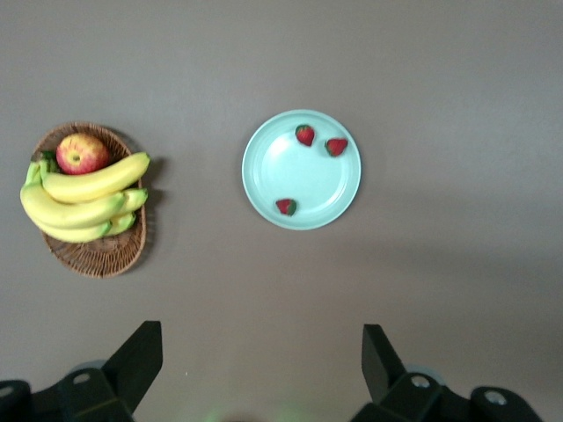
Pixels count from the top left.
(1) Going to the small red strawberry @ column 288, row 206 after the red-yellow apple @ column 83, row 154, would the gripper head right or left?
Solution: Right.
(2) If the image's left-right axis were kept as is, which side of the red-yellow apple @ column 83, row 154 would the small red strawberry @ column 288, row 206 be on: right or left?
Solution: Right.
